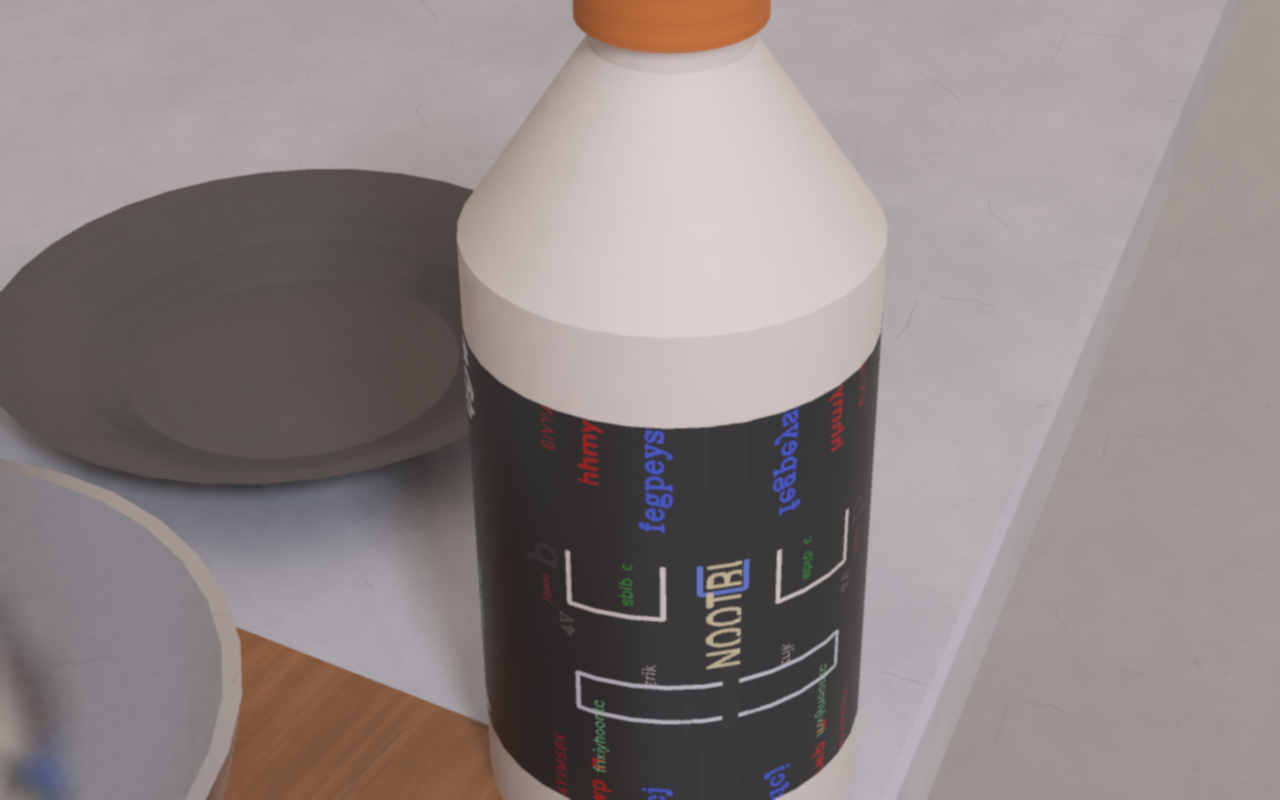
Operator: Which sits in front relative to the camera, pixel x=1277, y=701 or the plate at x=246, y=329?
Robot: Of pixel x=1277, y=701 and the plate at x=246, y=329, nearest the camera position is the plate at x=246, y=329.
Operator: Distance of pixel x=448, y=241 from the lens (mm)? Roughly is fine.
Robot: Pixel x=448, y=241 appears at a camera distance of 543 millimetres.
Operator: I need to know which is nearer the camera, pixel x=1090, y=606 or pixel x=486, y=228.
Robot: Of the two, pixel x=1090, y=606 and pixel x=486, y=228, the one nearest the camera is pixel x=486, y=228.
